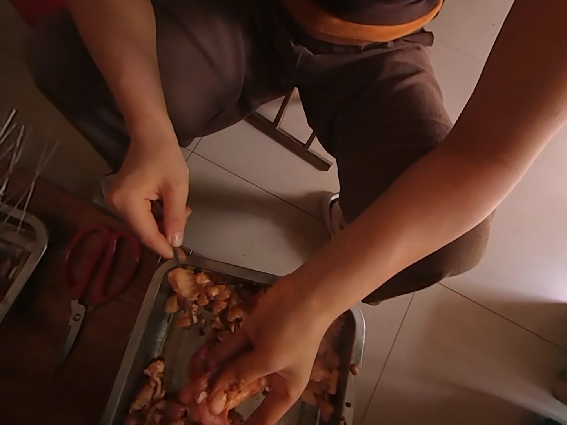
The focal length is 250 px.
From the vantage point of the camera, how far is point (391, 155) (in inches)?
14.45

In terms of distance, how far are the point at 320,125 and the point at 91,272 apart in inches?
17.79

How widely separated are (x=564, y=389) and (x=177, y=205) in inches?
42.07

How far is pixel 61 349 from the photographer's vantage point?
0.31 meters

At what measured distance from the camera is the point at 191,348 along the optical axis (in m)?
0.32

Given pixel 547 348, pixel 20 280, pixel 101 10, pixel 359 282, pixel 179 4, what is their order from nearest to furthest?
pixel 359 282, pixel 101 10, pixel 20 280, pixel 179 4, pixel 547 348

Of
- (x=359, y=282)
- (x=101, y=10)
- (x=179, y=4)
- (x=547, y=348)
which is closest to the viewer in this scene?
(x=359, y=282)

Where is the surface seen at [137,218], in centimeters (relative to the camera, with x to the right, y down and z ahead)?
(-13.2, 0.6, 22.6)

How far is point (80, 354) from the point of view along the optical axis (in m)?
0.31

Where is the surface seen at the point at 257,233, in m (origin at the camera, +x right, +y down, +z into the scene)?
(-0.081, 0.067, 0.782)

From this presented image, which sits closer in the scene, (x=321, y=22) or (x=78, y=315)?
(x=78, y=315)

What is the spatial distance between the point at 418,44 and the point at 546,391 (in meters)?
0.96

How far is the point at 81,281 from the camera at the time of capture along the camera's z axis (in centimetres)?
33.1

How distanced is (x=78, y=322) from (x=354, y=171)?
457mm

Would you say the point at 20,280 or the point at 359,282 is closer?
the point at 359,282

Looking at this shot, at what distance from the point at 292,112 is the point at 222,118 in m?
0.30

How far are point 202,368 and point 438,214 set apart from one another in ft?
0.79

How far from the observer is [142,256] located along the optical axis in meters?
0.34

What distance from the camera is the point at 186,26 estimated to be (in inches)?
14.36

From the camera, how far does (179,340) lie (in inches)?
12.68

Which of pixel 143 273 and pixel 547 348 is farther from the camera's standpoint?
pixel 547 348

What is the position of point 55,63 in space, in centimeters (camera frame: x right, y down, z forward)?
(-30.7, -20.0, 33.7)

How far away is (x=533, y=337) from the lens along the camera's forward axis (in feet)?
2.54
